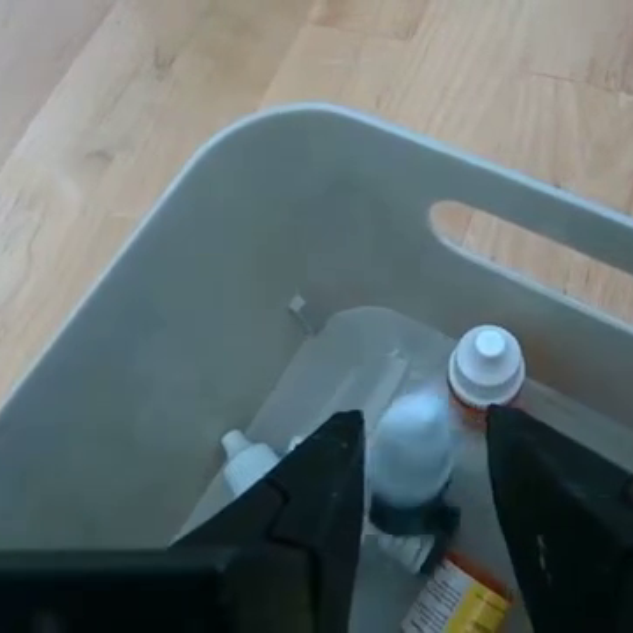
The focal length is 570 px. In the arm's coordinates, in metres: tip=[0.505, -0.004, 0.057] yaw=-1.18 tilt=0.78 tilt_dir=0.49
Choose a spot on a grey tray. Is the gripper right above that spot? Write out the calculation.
Grey tray: at (331, 211)
Going straight down, the gripper lands at: (425, 473)
Error right in the image: about -0.018 m
Error up in the image: about 0.050 m
Image right, in the arm's axes = (cos(yaw), sin(yaw)) = (cos(-1.18), sin(-1.18)) = (0.381, -0.925)
Image up, in the arm's axes = (-sin(yaw), cos(yaw)) = (0.925, 0.381)
Move = error right * image right + error up * image up = -0.018 * (0.381, -0.925) + 0.050 * (0.925, 0.381) = (0.039, 0.036) m
Target = tip + move = (0.505, -0.004) + (0.039, 0.036) = (0.544, 0.032) m
Length of the move = sqrt(0.039^2 + 0.036^2) = 0.053 m
Lined up (within 0.02 m)? 0.053 >= 0.02, so no
